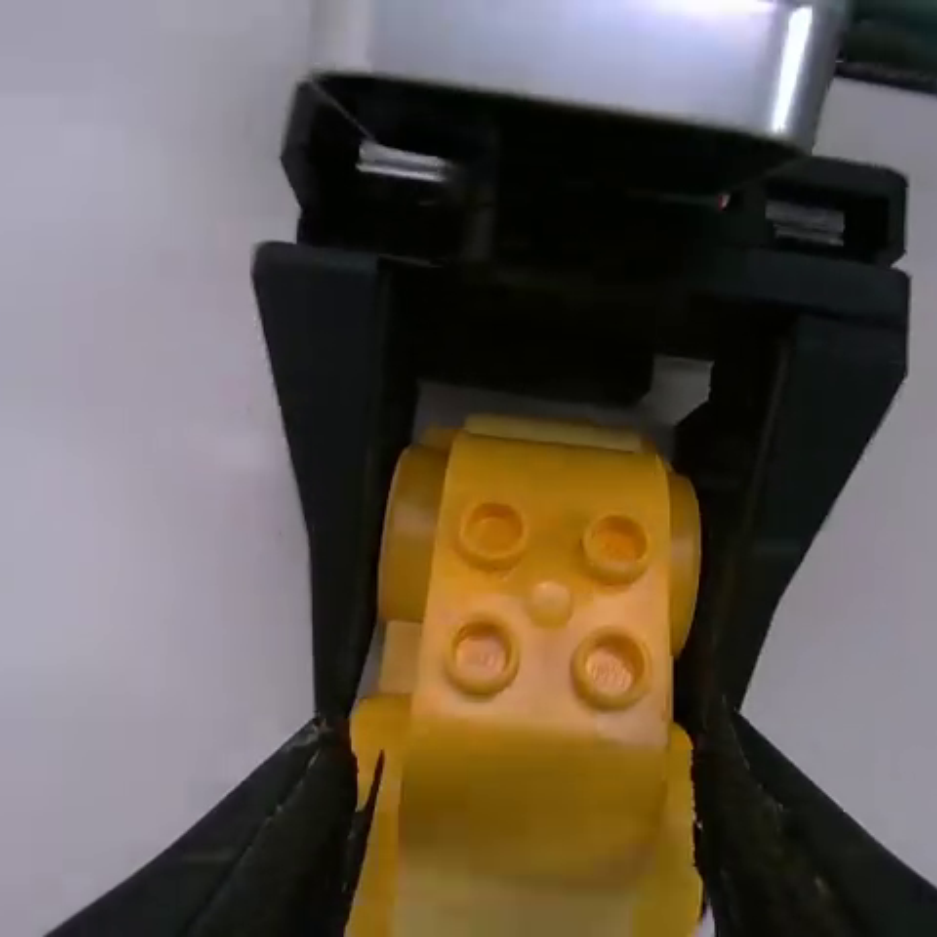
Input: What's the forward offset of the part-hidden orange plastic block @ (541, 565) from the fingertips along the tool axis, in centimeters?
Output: In the pointing direction, the distance still to close between the jaws and the part-hidden orange plastic block @ (541, 565) is 1.8 centimeters.
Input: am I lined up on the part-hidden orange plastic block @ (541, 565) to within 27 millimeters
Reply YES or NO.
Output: YES
